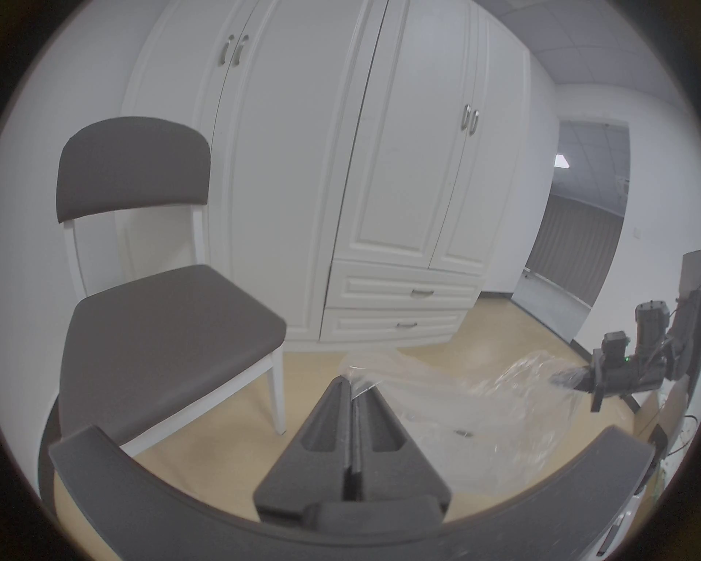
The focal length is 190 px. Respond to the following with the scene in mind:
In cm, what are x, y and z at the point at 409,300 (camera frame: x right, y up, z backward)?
(24.6, -7.7, -76.9)

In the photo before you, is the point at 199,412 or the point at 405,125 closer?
the point at 199,412

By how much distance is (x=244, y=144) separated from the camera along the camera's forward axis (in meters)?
0.401

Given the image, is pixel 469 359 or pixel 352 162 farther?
pixel 469 359

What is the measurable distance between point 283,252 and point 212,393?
442 mm

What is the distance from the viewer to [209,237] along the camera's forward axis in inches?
19.19

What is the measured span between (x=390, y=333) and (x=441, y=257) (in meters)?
0.410

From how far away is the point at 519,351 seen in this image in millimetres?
1035

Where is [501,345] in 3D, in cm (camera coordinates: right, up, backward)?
(106.4, -45.3, -107.4)

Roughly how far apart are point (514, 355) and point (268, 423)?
1480 millimetres

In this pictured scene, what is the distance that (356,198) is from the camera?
0.549 metres

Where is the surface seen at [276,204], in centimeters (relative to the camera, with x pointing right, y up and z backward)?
(-21.3, 22.1, -50.2)

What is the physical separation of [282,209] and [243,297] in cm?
29.3

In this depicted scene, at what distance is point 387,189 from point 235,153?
0.459 m

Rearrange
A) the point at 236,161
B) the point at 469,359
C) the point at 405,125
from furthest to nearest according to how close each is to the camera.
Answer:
1. the point at 469,359
2. the point at 405,125
3. the point at 236,161

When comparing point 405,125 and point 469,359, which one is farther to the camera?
point 469,359

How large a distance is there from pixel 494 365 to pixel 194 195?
1.520 m

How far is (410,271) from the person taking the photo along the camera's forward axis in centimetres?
70.8

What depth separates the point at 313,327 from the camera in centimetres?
73.6

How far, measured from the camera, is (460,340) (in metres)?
1.083

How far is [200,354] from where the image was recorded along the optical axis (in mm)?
198

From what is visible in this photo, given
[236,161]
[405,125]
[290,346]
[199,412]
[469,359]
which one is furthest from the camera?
[469,359]

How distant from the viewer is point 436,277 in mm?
756
